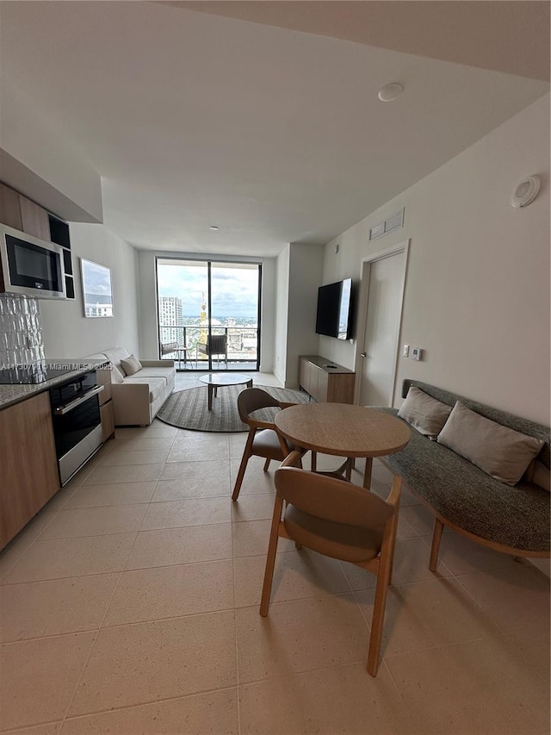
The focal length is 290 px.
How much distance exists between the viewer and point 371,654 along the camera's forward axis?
1.17 m

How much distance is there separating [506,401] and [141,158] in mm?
3335

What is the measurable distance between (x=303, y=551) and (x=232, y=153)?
9.68 feet

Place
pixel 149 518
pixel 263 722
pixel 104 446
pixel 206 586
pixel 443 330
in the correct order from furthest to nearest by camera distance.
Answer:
pixel 104 446
pixel 443 330
pixel 149 518
pixel 206 586
pixel 263 722

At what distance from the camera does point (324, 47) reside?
1.38m

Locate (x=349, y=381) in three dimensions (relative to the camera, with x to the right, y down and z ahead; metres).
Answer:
(1.05, 0.19, 4.04)

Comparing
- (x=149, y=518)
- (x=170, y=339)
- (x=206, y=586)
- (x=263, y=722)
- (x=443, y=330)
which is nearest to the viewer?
(x=263, y=722)

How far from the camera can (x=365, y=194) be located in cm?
304

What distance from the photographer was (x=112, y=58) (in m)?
1.46

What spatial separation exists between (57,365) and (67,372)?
0.40 m

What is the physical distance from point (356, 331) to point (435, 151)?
210cm

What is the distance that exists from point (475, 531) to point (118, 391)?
3459 mm

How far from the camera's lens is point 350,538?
4.13ft

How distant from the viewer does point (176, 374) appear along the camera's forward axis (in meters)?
6.44

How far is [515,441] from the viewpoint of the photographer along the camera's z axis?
5.34 feet

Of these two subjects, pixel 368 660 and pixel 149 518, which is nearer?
pixel 368 660

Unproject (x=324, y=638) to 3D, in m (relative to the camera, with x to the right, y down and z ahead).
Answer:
(0.22, 1.22, 1.30)

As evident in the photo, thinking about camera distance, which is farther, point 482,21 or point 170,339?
point 170,339

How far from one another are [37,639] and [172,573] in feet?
1.90

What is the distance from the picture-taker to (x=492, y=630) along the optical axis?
136 centimetres

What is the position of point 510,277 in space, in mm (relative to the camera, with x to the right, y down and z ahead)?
(1502, -573, 1844)

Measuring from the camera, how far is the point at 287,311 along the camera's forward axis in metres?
5.41

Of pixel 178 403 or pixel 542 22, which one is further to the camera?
pixel 178 403
